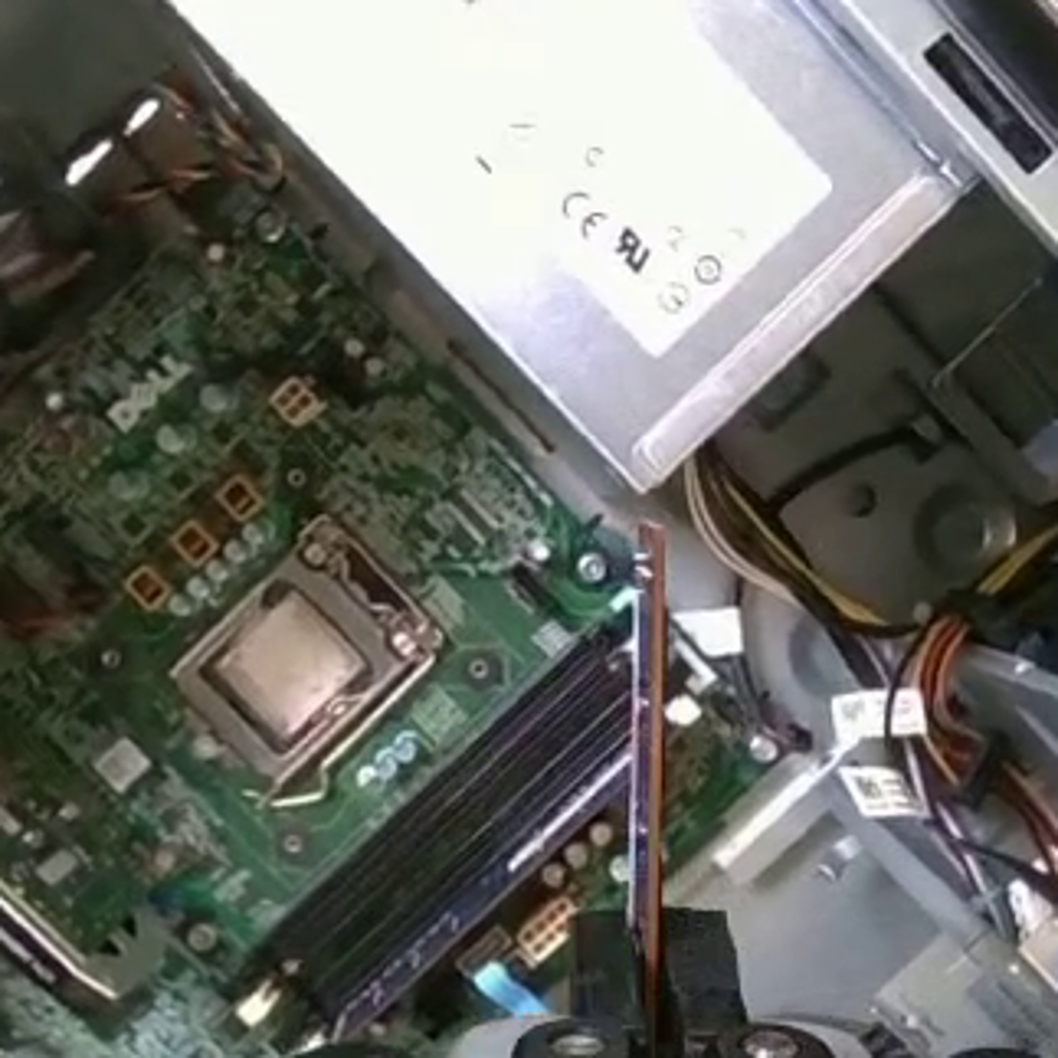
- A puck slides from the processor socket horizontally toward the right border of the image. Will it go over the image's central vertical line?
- Yes
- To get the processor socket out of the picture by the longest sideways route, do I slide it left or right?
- Right
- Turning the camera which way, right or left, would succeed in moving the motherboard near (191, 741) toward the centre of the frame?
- Left
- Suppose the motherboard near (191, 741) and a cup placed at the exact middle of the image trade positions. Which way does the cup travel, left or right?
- Left
